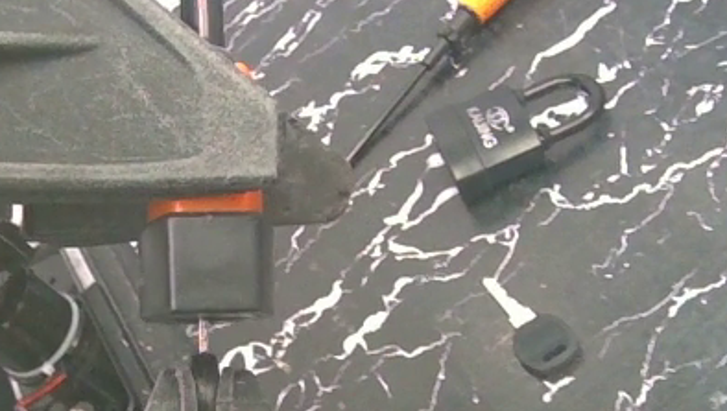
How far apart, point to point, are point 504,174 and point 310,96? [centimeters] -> ~17.0 cm
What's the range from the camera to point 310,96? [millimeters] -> ~558 mm
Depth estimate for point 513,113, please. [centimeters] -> ~44.6 cm
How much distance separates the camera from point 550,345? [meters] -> ~0.380 m
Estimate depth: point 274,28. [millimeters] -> ~624 mm
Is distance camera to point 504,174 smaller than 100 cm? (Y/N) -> Y
